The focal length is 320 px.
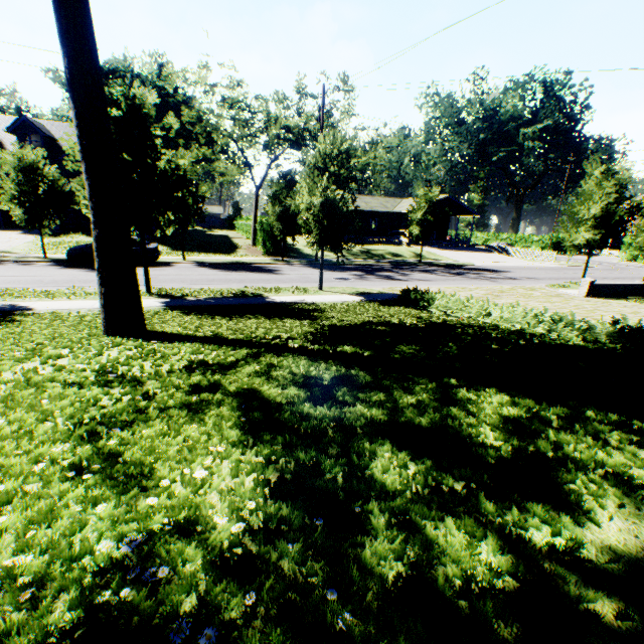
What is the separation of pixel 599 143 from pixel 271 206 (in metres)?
81.4

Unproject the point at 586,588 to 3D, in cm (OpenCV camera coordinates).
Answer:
(136, 137, 166)

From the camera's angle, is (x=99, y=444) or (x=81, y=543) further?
(x=99, y=444)

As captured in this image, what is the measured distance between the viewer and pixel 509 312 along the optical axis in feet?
27.9

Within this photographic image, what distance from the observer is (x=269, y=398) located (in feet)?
11.5

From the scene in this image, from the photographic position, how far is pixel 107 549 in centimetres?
174

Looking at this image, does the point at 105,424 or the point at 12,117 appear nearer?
the point at 105,424

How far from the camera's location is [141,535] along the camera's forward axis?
6.09 ft

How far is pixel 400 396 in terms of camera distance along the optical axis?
3.73m

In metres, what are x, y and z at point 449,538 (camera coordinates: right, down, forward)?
(0.73, 1.25, 1.85)

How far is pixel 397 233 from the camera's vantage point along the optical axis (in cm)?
4659

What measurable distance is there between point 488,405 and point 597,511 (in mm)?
1359

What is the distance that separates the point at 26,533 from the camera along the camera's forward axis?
6.24 ft

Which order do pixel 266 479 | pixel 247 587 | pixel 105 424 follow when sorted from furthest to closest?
pixel 105 424 > pixel 266 479 > pixel 247 587

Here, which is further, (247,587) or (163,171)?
(163,171)

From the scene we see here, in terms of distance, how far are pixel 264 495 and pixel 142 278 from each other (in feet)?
54.5

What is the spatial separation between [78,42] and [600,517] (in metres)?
8.99

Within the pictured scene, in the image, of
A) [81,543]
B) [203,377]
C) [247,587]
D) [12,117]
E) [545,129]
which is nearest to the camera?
[247,587]

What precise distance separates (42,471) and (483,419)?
3816 mm

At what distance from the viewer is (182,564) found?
1722 millimetres

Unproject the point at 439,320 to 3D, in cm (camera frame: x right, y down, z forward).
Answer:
(315, -4, 866)

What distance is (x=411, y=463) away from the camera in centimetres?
261

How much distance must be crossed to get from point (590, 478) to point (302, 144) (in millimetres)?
31776
